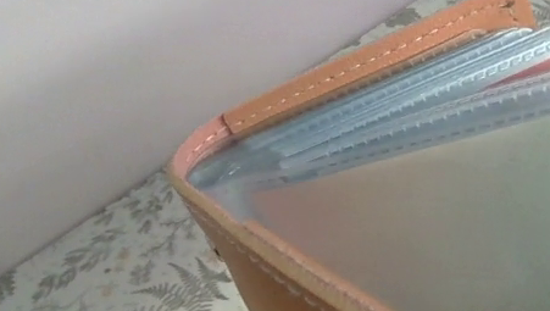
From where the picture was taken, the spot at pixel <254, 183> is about 8.4 cm away.
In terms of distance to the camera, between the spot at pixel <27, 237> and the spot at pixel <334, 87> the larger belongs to the spot at pixel <27, 237>.
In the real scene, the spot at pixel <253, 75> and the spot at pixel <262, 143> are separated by 57.7 cm, point to point.
